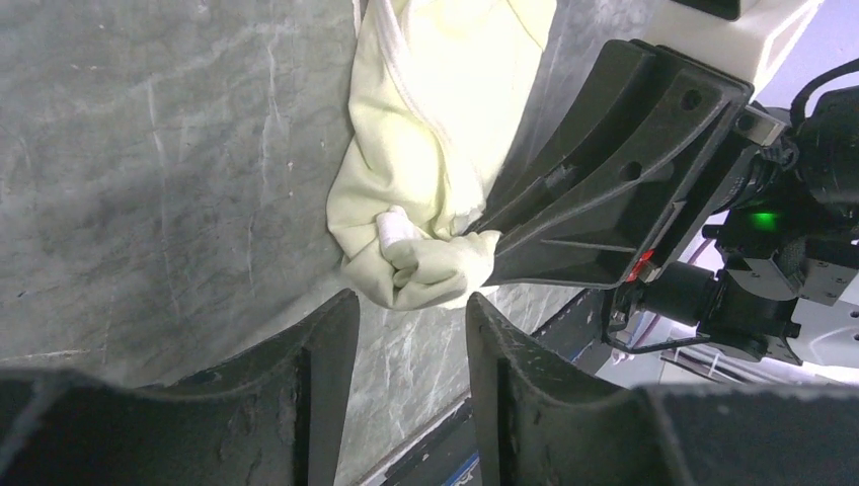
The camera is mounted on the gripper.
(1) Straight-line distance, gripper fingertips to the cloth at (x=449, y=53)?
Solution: Approximately 9.2 cm.
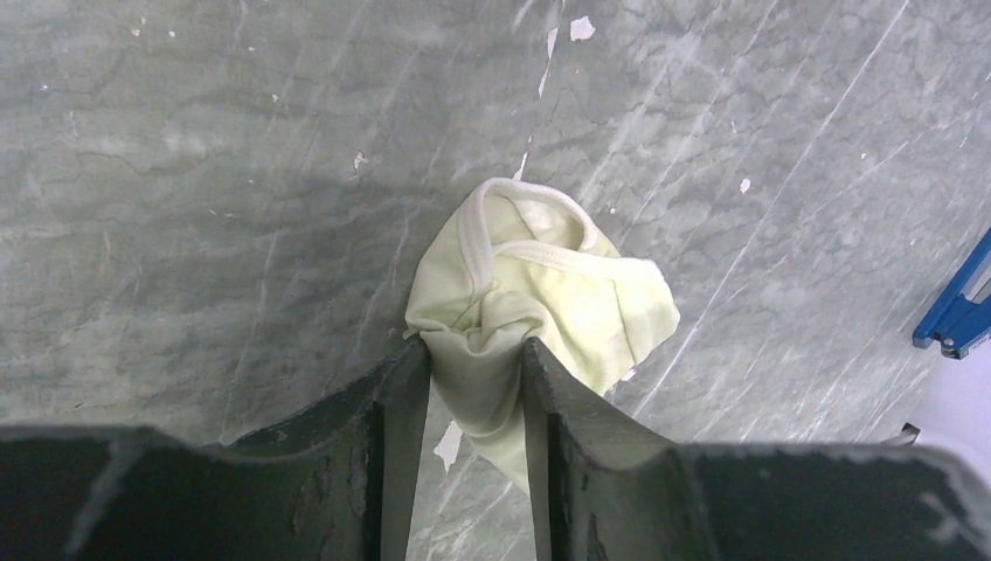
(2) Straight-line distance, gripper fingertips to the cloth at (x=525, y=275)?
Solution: Approximately 2.6 cm.
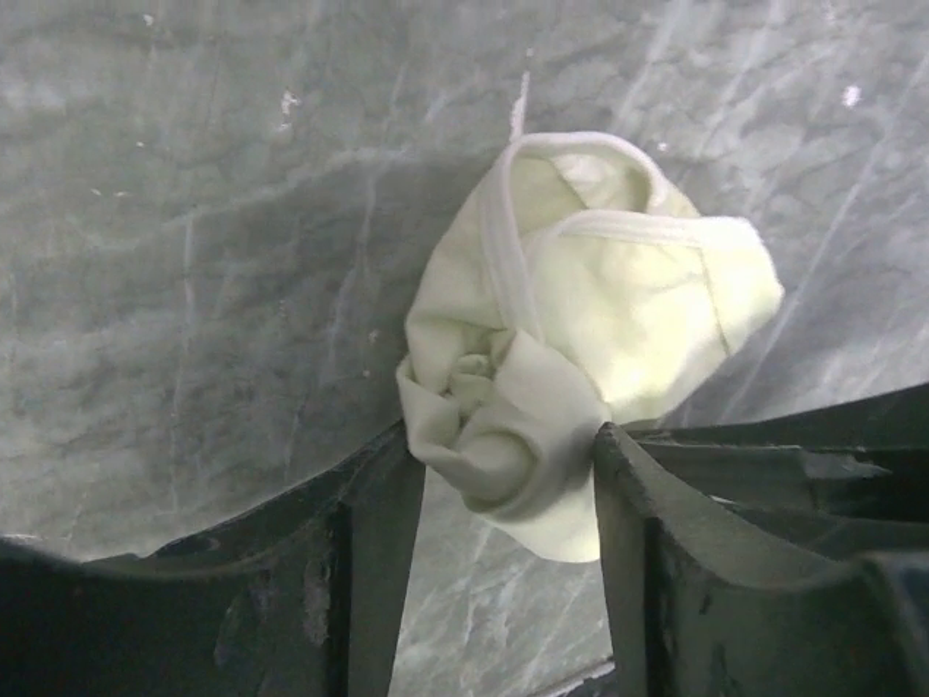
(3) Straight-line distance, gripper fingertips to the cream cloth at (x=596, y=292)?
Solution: Approximately 3.9 cm.
